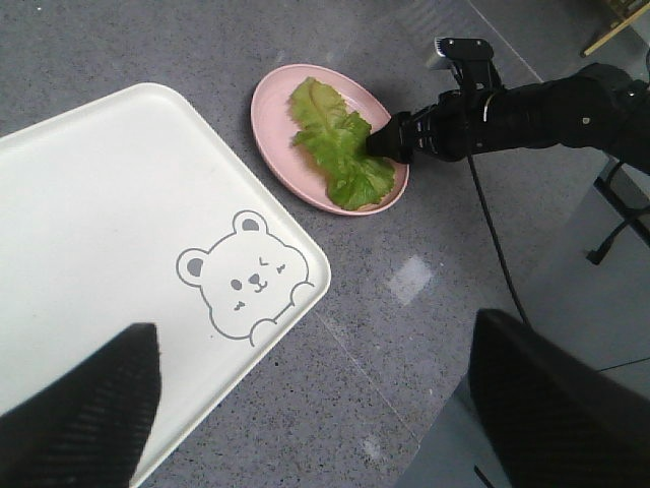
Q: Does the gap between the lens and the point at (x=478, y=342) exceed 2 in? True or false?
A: True.
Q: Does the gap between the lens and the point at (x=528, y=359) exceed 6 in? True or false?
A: False.
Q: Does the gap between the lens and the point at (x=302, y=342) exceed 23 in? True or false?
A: False.
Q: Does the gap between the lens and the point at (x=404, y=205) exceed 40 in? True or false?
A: False.
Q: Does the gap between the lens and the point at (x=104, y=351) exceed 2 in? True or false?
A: True.
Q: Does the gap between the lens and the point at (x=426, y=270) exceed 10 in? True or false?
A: True.
